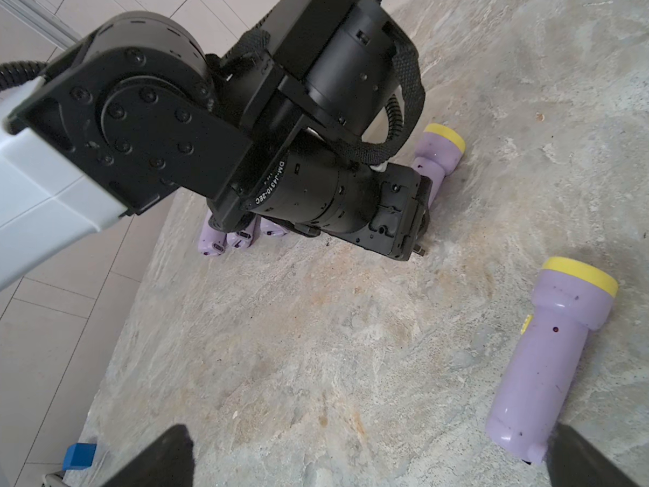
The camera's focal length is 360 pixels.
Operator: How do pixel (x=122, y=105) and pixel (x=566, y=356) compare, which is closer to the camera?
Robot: pixel (x=122, y=105)
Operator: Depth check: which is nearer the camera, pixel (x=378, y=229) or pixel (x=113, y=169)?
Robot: pixel (x=113, y=169)
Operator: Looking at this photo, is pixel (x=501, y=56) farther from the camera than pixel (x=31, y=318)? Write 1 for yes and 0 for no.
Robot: 0
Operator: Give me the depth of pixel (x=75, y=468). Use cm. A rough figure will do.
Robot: 63 cm
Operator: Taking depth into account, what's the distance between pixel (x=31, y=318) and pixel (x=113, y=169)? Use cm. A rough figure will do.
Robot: 73 cm
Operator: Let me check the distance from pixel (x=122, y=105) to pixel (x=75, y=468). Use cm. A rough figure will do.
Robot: 68 cm
